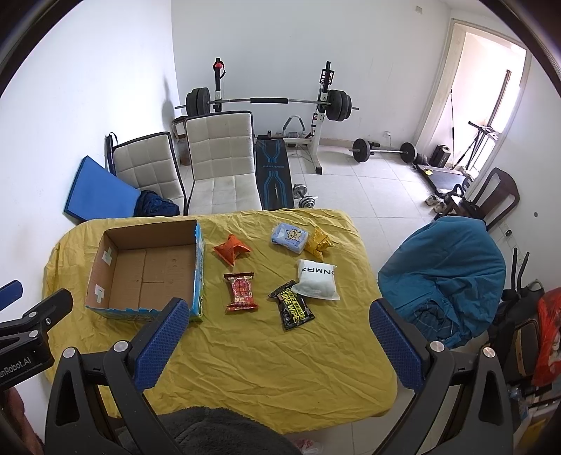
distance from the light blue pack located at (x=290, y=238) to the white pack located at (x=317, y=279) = 0.154 m
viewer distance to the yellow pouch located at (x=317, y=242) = 0.628 m
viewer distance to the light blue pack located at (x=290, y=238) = 0.645 m
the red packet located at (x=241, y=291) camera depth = 0.565 m
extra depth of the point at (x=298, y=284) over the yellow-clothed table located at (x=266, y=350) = 0.079 m
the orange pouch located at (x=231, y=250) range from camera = 0.611 m
